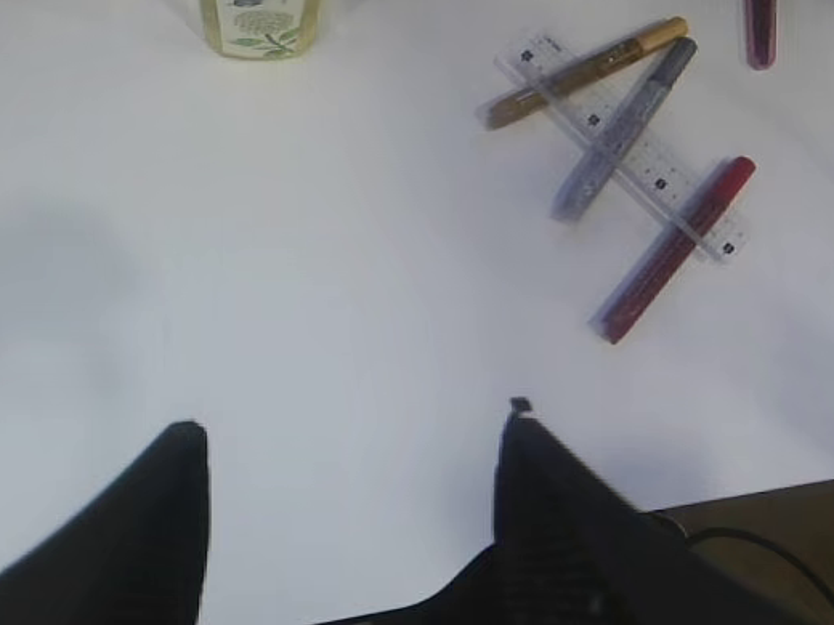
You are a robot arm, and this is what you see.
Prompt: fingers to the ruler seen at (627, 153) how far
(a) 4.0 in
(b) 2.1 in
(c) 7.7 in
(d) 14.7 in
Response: (d)

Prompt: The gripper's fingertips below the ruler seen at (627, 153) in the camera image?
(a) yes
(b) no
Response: (a)

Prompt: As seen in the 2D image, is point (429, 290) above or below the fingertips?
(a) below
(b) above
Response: (b)

